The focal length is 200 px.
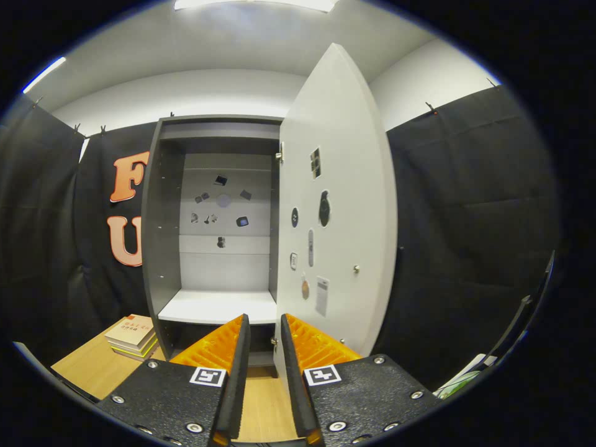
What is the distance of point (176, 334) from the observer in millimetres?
479

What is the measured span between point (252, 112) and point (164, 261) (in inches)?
42.74

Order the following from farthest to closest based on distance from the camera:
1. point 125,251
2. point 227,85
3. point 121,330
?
point 227,85 > point 125,251 > point 121,330

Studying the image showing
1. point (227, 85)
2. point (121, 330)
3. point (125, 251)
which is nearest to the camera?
point (121, 330)

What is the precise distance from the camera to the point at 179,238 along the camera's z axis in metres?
0.634

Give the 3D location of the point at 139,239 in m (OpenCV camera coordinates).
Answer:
(-0.720, 0.077, 0.724)

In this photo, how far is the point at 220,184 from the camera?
2.290ft

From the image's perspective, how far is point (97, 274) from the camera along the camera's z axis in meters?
0.620

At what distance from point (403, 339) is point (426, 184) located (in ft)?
3.083

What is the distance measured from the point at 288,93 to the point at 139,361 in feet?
6.072

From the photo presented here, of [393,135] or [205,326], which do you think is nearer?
[205,326]

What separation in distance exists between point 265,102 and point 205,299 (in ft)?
4.273

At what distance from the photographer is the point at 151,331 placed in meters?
0.508

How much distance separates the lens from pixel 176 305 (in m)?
0.461

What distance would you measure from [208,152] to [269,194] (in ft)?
0.975

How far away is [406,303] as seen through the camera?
2.978 feet

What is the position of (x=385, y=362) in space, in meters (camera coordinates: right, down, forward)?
(0.045, 0.071, 0.066)

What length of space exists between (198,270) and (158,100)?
51.14 inches

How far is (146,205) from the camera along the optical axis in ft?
1.257

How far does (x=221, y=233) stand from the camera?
0.685 metres

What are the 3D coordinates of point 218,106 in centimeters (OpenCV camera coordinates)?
(-45.3, -84.6, 99.2)

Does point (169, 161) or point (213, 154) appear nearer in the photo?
point (169, 161)

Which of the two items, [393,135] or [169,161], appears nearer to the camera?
[169,161]
